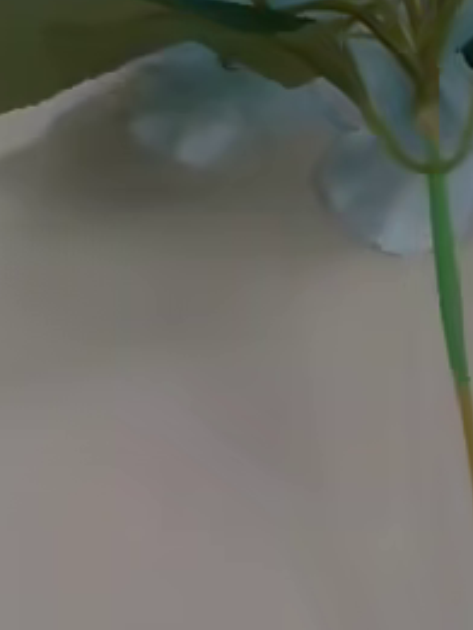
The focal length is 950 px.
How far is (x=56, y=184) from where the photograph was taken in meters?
0.252

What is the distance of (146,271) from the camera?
0.247 m

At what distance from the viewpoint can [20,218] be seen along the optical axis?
0.249 metres

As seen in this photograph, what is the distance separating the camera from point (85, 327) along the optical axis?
0.795 ft

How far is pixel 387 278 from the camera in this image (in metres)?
0.250

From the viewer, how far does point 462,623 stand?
0.228 m

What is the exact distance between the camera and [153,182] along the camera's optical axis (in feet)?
0.833

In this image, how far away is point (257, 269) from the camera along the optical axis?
0.249m

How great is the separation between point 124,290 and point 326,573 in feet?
0.285

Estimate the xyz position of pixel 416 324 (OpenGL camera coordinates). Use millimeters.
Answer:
(45, -3, -247)

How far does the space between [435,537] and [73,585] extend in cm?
8.8

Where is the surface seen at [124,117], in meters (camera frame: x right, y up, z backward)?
(-0.031, 0.053, -0.259)

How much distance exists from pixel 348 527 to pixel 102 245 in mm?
95

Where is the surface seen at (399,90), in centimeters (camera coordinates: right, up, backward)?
(3.9, 5.5, -24.5)

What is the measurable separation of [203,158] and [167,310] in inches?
1.67

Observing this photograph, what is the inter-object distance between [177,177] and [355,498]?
95mm

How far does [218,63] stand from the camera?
25.7cm

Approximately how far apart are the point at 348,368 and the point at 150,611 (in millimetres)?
78
